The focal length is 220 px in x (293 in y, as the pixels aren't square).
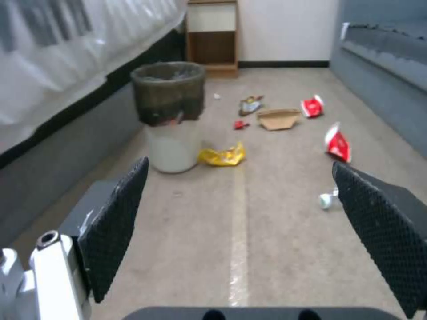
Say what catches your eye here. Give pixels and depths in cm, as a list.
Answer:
- can (171, 115): 67.4 cm

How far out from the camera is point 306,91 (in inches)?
55.71

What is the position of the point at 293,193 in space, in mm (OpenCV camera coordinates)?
(254, 77, 682)

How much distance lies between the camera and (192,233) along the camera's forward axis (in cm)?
57.6

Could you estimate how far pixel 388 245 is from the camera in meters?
0.08

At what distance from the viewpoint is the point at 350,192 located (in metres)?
0.10

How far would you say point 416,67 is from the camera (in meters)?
0.84

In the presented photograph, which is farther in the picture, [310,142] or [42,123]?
[310,142]

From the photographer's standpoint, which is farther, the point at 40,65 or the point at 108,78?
the point at 108,78

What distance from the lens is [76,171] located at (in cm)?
75.4

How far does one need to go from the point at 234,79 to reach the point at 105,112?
109.1cm

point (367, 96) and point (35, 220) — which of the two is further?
point (367, 96)

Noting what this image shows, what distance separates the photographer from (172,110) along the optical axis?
0.67 meters

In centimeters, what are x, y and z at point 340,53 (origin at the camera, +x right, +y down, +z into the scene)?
(94.8, -59.4, 158.2)

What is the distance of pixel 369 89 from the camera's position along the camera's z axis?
3.904 ft

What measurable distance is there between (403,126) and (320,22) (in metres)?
1.13

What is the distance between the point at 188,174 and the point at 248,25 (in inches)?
56.76

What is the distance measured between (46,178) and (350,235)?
862 millimetres
